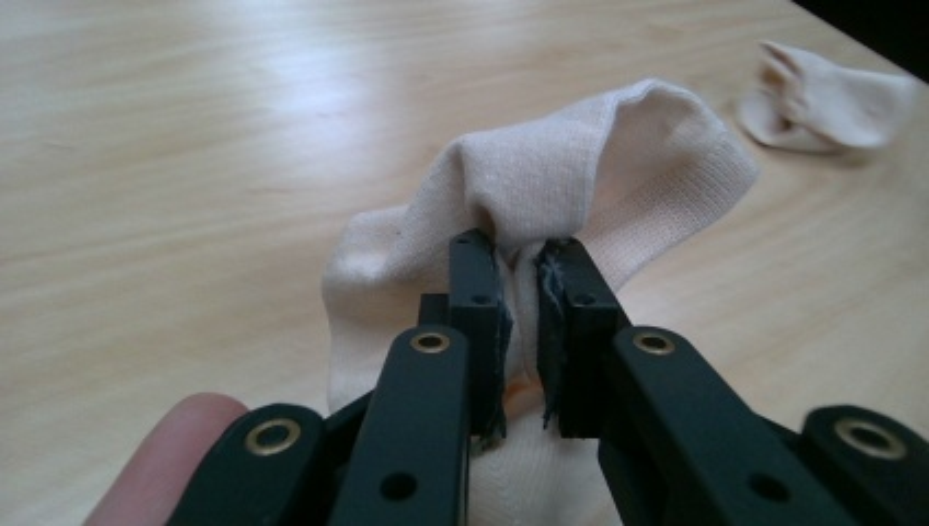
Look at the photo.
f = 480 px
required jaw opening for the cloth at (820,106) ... 6 cm.
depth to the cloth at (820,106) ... 29 cm.
